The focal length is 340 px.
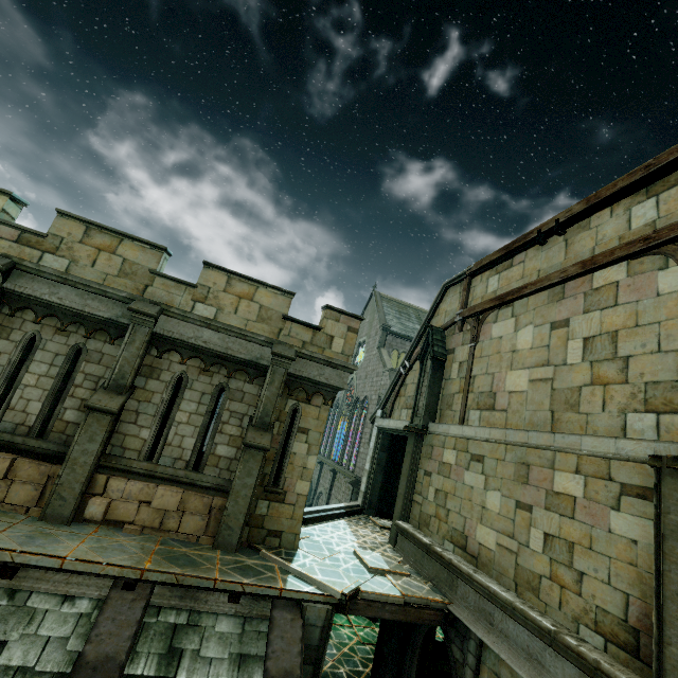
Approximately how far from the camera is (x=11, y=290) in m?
7.75

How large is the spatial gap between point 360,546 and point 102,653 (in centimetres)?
681

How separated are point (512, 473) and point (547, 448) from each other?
1113mm

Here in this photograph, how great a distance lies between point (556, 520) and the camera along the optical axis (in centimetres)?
667

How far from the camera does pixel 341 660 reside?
1212 cm

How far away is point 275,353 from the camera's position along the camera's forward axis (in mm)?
8852

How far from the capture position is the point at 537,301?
9.34 m

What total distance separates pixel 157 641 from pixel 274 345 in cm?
609

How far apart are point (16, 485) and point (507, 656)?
1027cm

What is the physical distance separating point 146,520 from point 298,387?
180 inches

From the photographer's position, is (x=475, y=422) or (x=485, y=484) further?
(x=475, y=422)

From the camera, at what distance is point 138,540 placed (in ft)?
23.5

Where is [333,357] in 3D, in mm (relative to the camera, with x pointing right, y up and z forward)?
(-167, -533, 9742)

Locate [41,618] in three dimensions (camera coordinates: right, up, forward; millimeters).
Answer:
(-4783, -4494, 5457)

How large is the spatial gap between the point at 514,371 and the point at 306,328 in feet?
19.3

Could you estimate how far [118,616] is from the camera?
18.8 feet

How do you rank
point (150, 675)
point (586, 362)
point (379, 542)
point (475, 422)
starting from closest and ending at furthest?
point (150, 675), point (586, 362), point (475, 422), point (379, 542)

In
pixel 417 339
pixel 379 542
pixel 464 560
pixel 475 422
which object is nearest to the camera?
pixel 464 560

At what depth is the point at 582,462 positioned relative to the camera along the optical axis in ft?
21.5

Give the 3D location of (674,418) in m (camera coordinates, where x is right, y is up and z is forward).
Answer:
(5.61, -1.34, 5.67)

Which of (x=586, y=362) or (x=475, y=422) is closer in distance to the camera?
(x=586, y=362)

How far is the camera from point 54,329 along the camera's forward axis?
8008mm

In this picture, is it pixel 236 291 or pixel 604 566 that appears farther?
pixel 236 291
